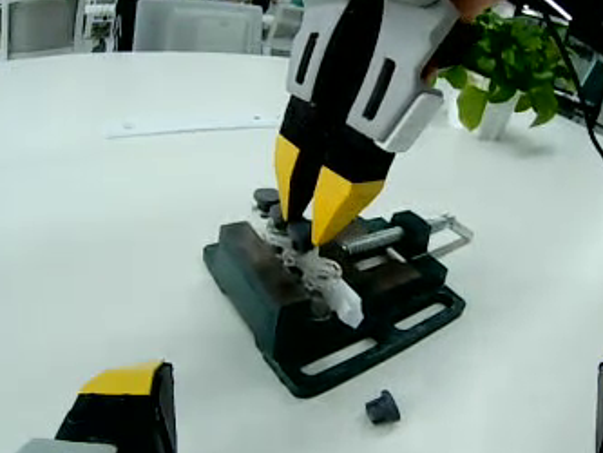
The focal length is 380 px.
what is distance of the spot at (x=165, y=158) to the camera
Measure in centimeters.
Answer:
Around 41.8 cm.
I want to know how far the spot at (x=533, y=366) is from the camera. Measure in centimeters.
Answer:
I'd estimate 22.4 cm.
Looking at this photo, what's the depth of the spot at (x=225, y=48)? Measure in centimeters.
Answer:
123.2 cm, roughly.
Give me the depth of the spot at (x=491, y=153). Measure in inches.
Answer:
26.5 in from the camera.
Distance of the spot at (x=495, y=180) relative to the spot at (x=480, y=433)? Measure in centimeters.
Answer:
They're about 45.5 cm apart.
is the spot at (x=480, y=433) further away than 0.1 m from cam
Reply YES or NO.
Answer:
YES
